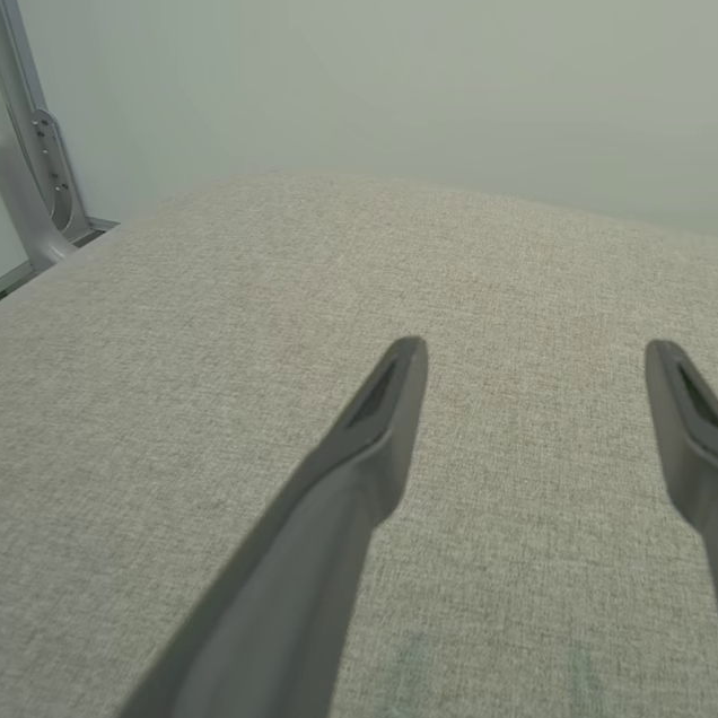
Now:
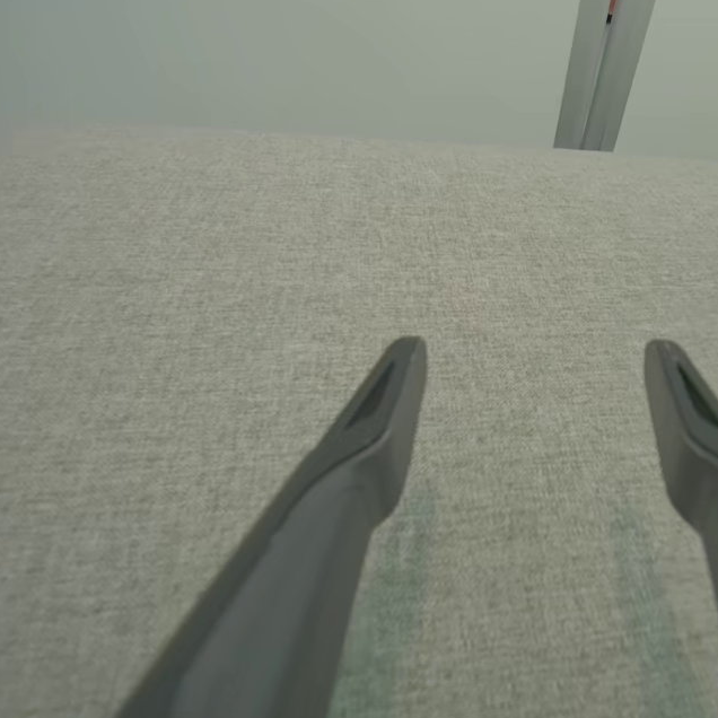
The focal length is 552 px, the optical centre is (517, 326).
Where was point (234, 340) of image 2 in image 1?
[582, 337]
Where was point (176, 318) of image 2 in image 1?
[548, 319]
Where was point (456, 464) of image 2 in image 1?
hidden
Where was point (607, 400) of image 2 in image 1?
out of view
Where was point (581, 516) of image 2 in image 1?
out of view
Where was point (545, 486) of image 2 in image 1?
out of view
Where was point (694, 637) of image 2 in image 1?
out of view
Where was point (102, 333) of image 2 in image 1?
[511, 319]
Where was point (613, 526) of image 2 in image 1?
out of view
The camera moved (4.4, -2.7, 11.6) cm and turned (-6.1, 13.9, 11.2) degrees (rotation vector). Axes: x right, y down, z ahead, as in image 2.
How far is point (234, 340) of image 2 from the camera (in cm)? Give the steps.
Same point in image 1: (582, 337)
Lens distortion: small
Without the rotation = (582, 337) rotated by (6.1, -13.9, -11.2) degrees = (443, 278)
Shift in x = 443 - 234 = 209 px
Pixels from centre = 443 - 517 = -74 px
Depth = (focal length * move right - pixels from centre * move ahead) / shift = (552 * 4.4 - (-74) * 11.6) / 209 = (2428.8 - (-858.4)) / 209 = 3287.2 / 209 = 15.7 cm
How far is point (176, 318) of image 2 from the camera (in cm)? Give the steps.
Same point in image 1: (548, 319)
Lens distortion: small
Without the rotation = (548, 319) rotated by (6.1, -13.9, -11.2) degrees = (405, 267)
Shift in x = 405 - 176 = 229 px
Pixels from centre = 405 - 517 = -112 px
Depth = (focal length * move right - pixels from centre * move ahead) / shift = (552 * 4.4 - (-112) * 11.6) / 229 = (2428.8 - (-1299.2)) / 229 = 3728 / 229 = 16.3 cm
